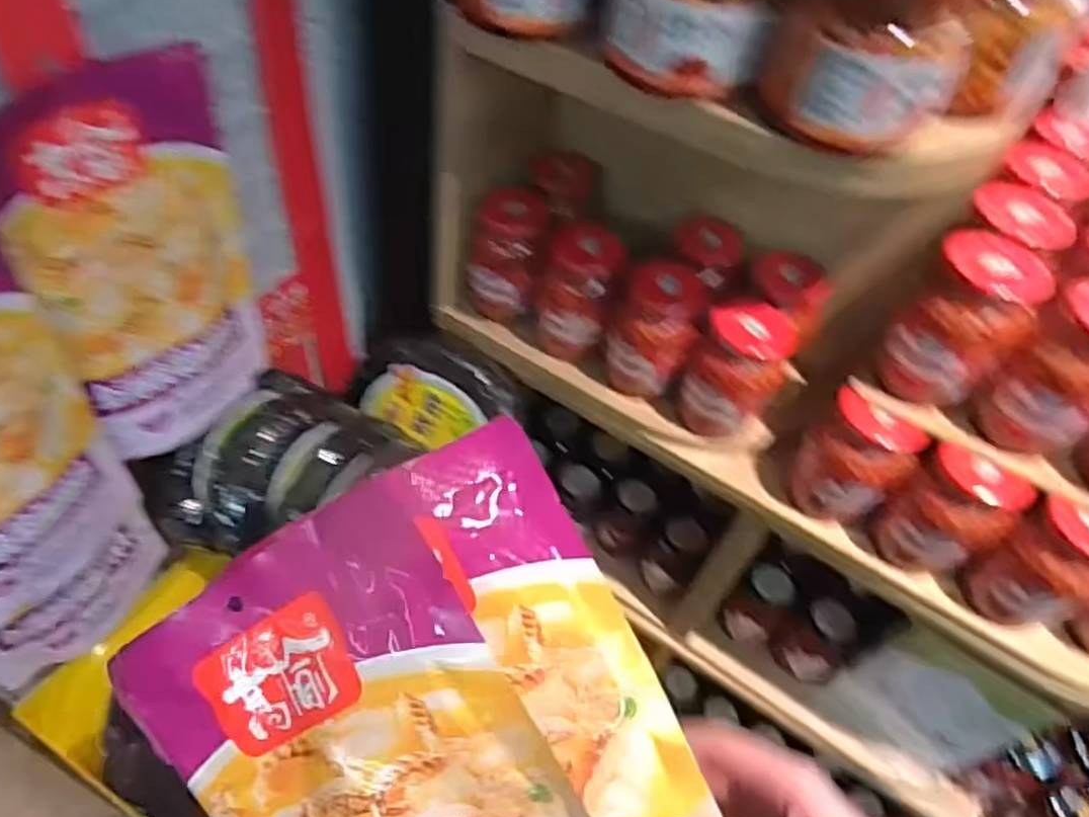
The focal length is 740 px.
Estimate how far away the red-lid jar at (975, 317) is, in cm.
57.3
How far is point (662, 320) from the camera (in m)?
0.668
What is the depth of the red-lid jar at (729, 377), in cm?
67.4
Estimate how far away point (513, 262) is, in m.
0.713
